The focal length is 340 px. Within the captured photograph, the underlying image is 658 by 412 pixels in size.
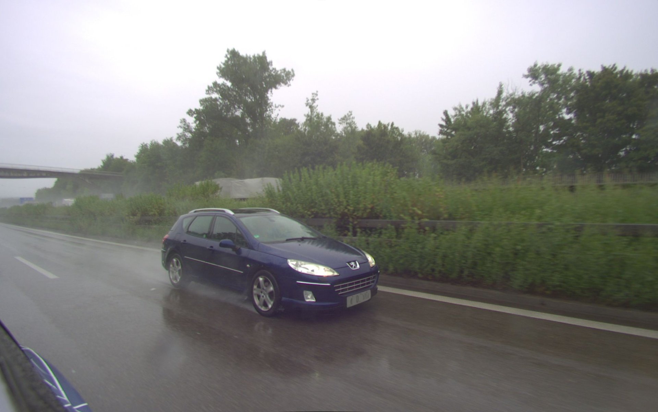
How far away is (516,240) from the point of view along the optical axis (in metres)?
5.71

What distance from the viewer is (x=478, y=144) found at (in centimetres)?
2649

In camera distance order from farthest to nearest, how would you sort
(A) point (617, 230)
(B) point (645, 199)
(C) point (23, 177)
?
(C) point (23, 177) > (B) point (645, 199) > (A) point (617, 230)

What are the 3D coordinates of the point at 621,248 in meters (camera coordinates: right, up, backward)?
(4.17, -0.59, -4.79)

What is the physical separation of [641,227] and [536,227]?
4.20 ft

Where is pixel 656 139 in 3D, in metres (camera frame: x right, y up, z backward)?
(19.27, 3.70, -19.83)

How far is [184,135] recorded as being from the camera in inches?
2822

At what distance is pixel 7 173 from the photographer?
2931 inches

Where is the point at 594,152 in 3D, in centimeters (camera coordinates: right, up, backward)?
(1733, 327, -2190)

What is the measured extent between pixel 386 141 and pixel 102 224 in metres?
23.9

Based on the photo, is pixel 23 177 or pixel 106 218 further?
pixel 23 177

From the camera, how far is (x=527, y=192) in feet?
22.9

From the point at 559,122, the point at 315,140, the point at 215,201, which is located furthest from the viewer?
the point at 315,140

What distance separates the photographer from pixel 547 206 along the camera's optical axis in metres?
6.28

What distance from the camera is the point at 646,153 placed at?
19948mm

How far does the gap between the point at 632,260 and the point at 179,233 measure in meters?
7.28

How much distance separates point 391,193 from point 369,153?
1016 inches

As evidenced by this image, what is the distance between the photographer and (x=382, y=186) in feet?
27.6

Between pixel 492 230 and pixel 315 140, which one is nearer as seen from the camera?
pixel 492 230

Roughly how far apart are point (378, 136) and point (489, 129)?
36.1 feet

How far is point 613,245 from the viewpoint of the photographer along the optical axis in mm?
4869

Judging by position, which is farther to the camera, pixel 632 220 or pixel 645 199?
pixel 645 199

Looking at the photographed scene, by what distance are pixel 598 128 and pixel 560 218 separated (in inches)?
836
